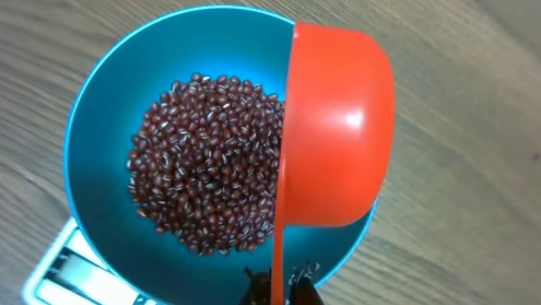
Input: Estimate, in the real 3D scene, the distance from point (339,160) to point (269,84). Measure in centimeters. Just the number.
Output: 16.4
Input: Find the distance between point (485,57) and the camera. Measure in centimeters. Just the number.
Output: 34.8
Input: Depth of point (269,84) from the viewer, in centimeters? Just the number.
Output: 25.3
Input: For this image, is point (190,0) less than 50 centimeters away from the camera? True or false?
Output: true
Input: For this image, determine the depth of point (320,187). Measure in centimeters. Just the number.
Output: 10.1
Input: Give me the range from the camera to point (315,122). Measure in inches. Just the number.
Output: 3.8
